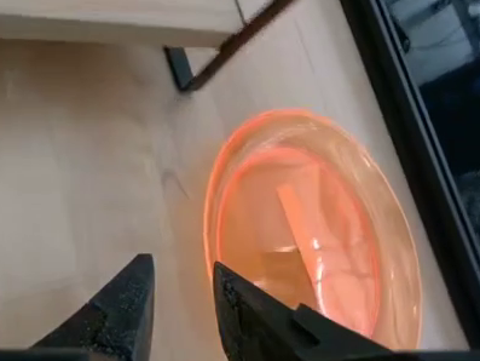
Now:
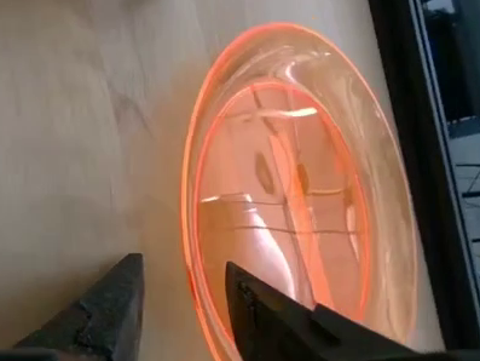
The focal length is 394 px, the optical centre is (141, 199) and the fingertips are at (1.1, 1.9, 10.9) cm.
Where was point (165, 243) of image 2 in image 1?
[196, 267]
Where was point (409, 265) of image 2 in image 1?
[412, 283]
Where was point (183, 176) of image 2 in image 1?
[204, 217]
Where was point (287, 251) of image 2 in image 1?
[301, 275]
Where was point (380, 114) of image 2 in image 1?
[371, 164]
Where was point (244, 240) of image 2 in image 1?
[263, 267]
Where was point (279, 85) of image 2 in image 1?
[281, 152]
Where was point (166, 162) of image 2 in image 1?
[196, 212]
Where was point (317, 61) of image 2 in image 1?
[312, 129]
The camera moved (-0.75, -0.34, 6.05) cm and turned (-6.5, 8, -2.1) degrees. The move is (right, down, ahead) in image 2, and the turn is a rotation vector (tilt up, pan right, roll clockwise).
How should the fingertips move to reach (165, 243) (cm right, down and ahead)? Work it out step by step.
In image 1: (196, 267)
Lens distortion: small
Corrected for the turn = (196, 267) rotated by (6.5, -8, 2.1) degrees = (139, 222)
Disparity in x = 139 − 165 = -26 px
Pixels from centre = 139 − 141 = -2 px
Depth = (focal length × move right − pixels from centre × move ahead) ÷ disparity = (394 × (-0.75) − (-2) × 6.05) ÷ (-26) = (-295.5 − (-12.1)) ÷ (-26) = -283.4 ÷ (-26) = 10.9 cm
Right of the camera = (x − centre x) × depth ÷ focal length = (165 − 141) × 10.9 ÷ 394 = 0.7 cm
Down from the camera = (y − centre y) × depth ÷ focal length = (243 − 199) × 10.9 ÷ 394 = 1.2 cm
From the fingertips = (right, down, depth) − fingertips = (0.7, 1.2, 10.9) − (1.1, 1.9, 10.9) = (-0.4, -0.7, 0.0) cm
Between the fingers? yes
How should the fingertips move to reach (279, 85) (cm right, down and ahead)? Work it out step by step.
In image 1: (281, 152)
Lens distortion: small
Corrected for the turn = (281, 152) rotated by (6.5, -8, 2.1) degrees = (226, 113)
Disparity in x = 226 − 279 = -53 px
Pixels from centre = 226 − 141 = 85 px
Depth = (focal length × move right − pixels from centre × move ahead) ÷ disparity = (394 × (-0.75) − 85 × 6.05) ÷ (-53) = (-295.5 − 514.25) ÷ (-53) = -809.75 ÷ (-53) = 15.3 cm
Right of the camera = (x − centre x) × depth ÷ focal length = (279 − 141) × 15.3 ÷ 394 = 5.4 cm
Down from the camera = (y − centre y) × depth ÷ focal length = (85 − 199) × 15.3 ÷ 394 = -4.4 cm
From the fingertips = (right, down, depth) − fingertips = (5.4, -4.4, 15.3) − (1.1, 1.9, 10.9) = (4.3, -6.3, 4.4) cm
Between the fingers? no
